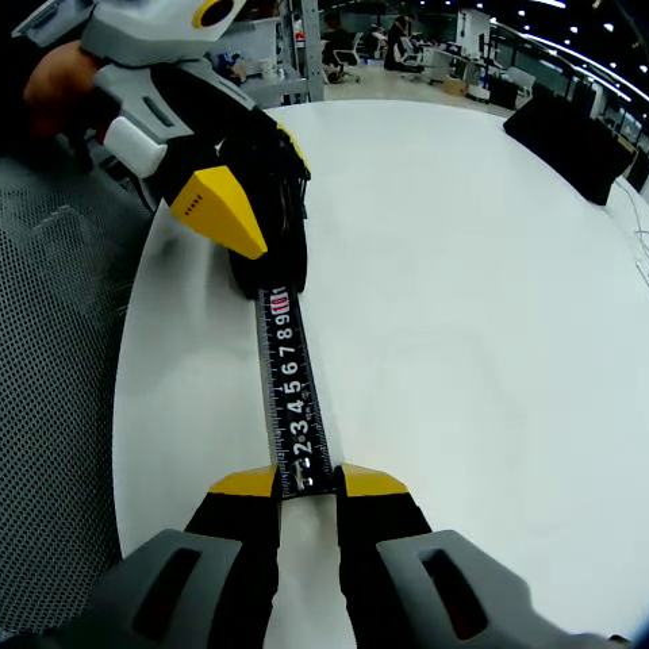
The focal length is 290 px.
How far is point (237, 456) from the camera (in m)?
0.133
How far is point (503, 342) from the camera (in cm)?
14.8
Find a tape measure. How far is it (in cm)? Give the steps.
Pixel: (294, 413)
Edge pixels: (264, 397), (313, 387)
Span in pixels = sqrt((313 - 264)**2 + (397 - 387)**2) = 50 px
Actual span ~ 2.4 cm
Depth = focal length * actual span / span in pixels = 290 * 2.4 / 50 = 13.9 cm
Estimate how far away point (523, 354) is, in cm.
14.2
